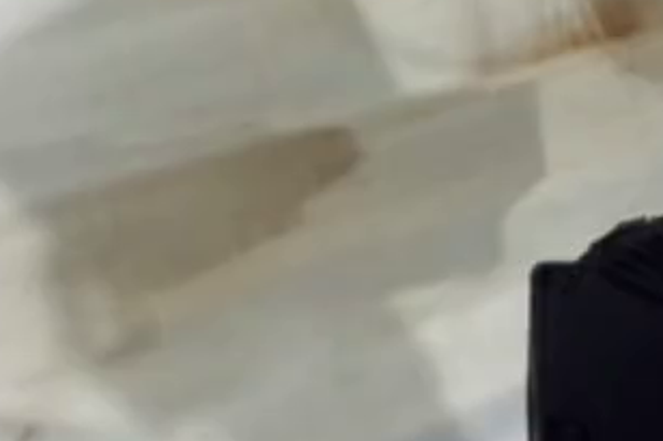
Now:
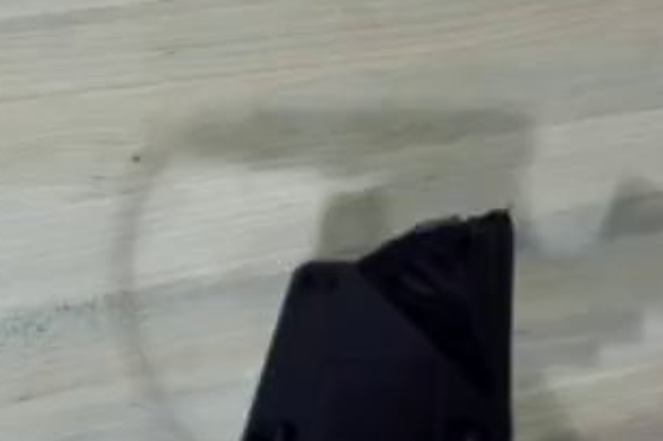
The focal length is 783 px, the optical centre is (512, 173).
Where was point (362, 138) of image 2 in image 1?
[357, 333]
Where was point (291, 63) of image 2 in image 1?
[249, 257]
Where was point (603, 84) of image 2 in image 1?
[642, 203]
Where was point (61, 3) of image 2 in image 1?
out of view
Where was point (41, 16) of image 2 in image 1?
out of view
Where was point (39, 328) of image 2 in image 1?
out of view
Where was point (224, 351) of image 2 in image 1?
out of view
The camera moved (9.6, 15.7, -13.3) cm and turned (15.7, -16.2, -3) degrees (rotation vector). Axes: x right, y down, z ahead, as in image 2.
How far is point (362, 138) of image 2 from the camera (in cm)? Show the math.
Match in image 1: (357, 333)
Lens distortion: small
Corrected for the turn = (357, 333) rotated by (-15.7, 16.2, 3) degrees = (563, 569)
Disparity in y = 569 - 138 = 431 px
Pixels from centre = 569 - 173 = 396 px
Depth = (focal length * move down - pixels from centre * move ahead) / disparity = (783 * 15.7 - 396 * (-13.3)) / 431 = (12293.1 - (-5266.8)) / 431 = 17559.9 / 431 = 40.7 cm
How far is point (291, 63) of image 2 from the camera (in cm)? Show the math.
Match in image 1: (249, 257)
Lens distortion: small
Corrected for the turn = (249, 257) rotated by (-15.7, 16.2, 3) degrees = (462, 468)
Disparity in y = 468 - 63 = 405 px
Pixels from centre = 468 - 173 = 295 px
Depth = (focal length * move down - pixels from centre * move ahead) / disparity = (783 * 15.7 - 295 * (-13.3)) / 405 = (12293.1 - (-3923.5)) / 405 = 16216.6 / 405 = 40.0 cm
